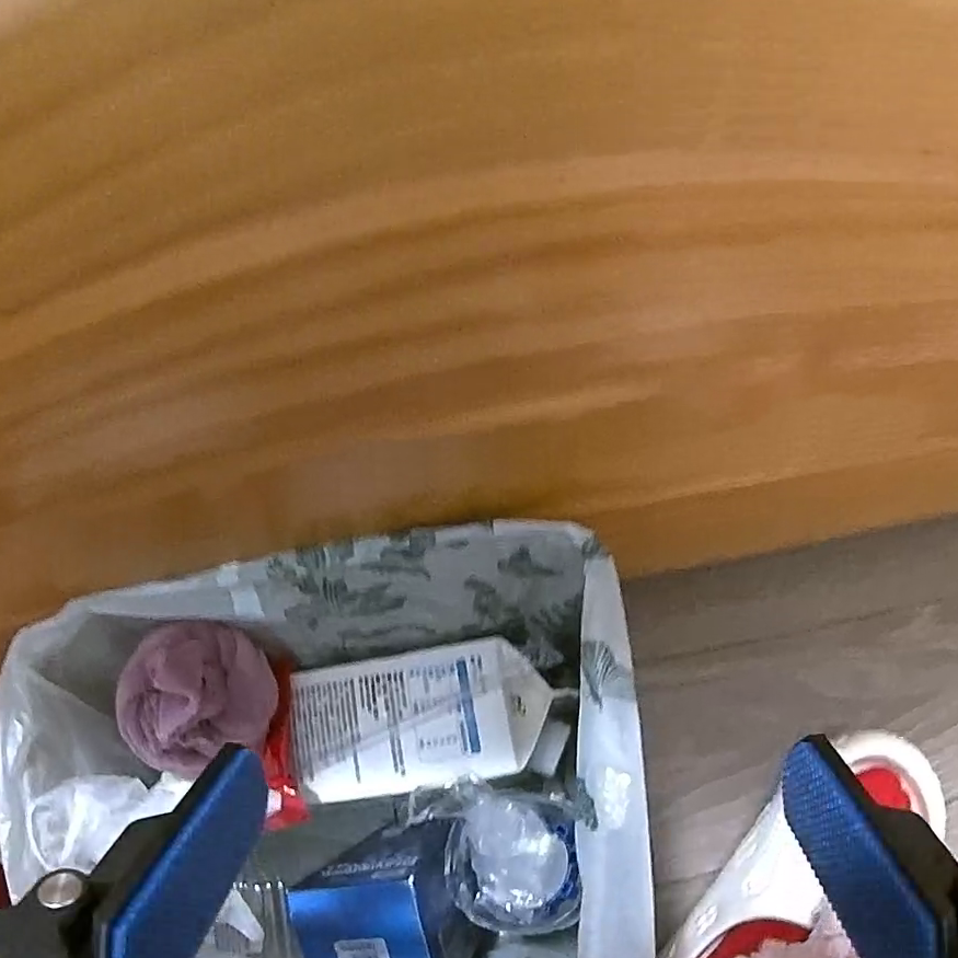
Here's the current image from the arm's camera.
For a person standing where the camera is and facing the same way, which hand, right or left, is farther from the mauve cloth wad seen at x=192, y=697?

Right.

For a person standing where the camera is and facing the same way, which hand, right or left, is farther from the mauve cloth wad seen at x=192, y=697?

Right.

